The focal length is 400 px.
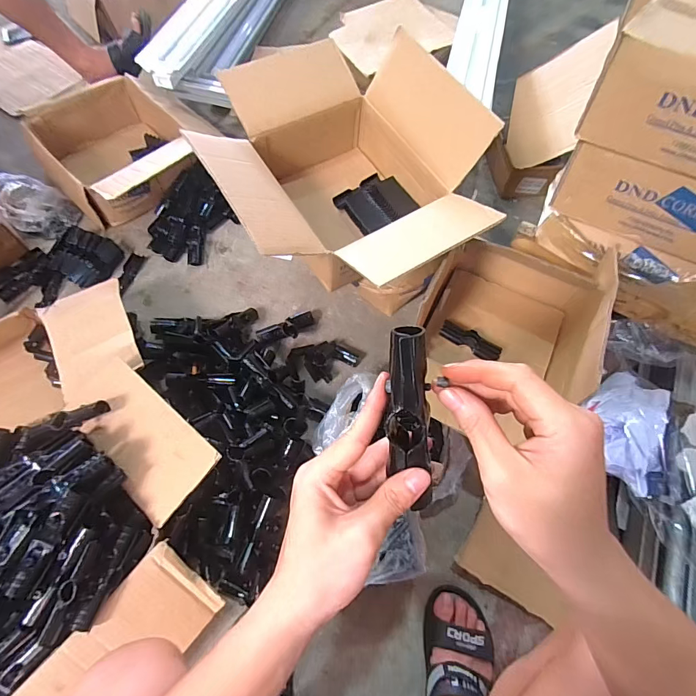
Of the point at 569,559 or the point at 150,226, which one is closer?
the point at 569,559

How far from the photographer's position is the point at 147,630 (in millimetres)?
570

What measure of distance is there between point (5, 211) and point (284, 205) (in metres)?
0.79

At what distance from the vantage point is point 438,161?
0.76m

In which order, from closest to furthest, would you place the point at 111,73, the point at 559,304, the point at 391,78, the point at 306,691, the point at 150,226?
the point at 306,691
the point at 391,78
the point at 559,304
the point at 150,226
the point at 111,73

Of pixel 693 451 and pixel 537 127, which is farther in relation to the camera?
pixel 537 127

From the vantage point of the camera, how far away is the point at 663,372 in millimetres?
825

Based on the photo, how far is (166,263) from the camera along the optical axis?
3.210 feet

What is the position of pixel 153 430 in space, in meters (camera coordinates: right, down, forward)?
(-0.309, 0.132, 0.637)

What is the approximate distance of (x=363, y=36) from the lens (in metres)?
1.17

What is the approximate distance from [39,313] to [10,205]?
0.44 m

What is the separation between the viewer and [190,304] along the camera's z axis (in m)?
0.92

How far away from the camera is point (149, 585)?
57.5 centimetres

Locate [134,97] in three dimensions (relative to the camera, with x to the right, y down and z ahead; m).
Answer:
(-0.604, -0.707, 1.132)

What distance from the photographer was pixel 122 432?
2.108ft

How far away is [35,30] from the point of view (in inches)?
39.82

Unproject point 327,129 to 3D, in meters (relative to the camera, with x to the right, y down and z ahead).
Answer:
(-0.044, -0.465, 0.856)

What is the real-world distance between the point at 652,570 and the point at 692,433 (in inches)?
9.67

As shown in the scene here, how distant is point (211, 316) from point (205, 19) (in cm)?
85.4

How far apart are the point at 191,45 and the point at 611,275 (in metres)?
1.14

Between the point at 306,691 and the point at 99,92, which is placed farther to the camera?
the point at 99,92

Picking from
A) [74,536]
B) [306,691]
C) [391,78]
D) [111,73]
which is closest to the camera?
[74,536]

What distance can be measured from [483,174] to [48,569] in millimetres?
1281
